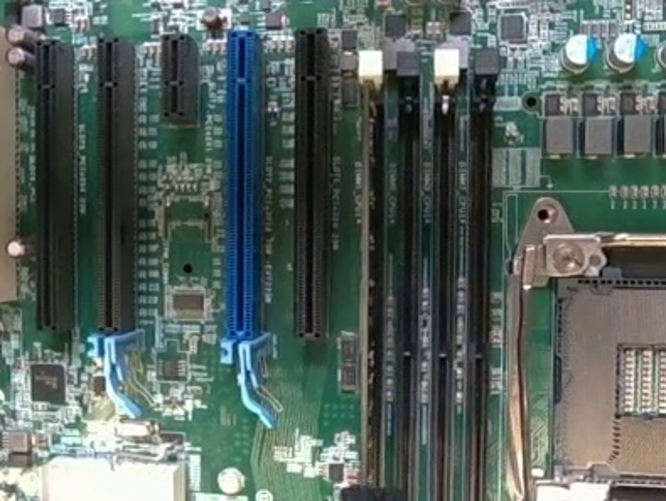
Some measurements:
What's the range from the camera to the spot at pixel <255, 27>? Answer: approx. 0.202 m
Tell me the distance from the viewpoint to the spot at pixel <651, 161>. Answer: approx. 0.188 m
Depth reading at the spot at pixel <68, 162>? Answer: approx. 0.206 m
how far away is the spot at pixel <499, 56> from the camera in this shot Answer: approx. 0.193 m
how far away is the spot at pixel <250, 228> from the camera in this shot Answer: approx. 0.196 m
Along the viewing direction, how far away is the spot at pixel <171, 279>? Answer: approx. 0.207 m
